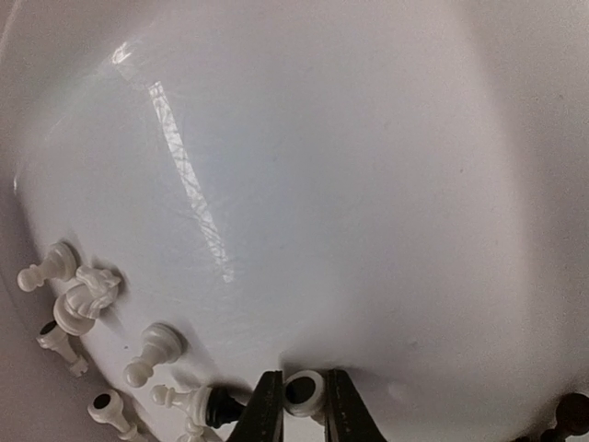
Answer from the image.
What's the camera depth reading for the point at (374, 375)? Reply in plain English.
From the viewpoint of this photo, the point at (374, 375) is 0.090 meters away.

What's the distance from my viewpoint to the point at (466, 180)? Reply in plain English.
Looking through the camera, the point at (466, 180) is about 0.070 meters away.

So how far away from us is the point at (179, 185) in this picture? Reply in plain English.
The point at (179, 185) sits 0.082 meters from the camera.

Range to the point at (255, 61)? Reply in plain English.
The point at (255, 61) has a depth from the camera of 0.070 meters.

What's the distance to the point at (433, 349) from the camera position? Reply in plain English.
Along the camera's viewing axis, the point at (433, 349) is 0.084 meters out.

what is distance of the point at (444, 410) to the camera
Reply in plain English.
The depth of the point at (444, 410) is 0.091 meters.

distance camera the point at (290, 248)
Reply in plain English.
The depth of the point at (290, 248) is 0.082 meters.

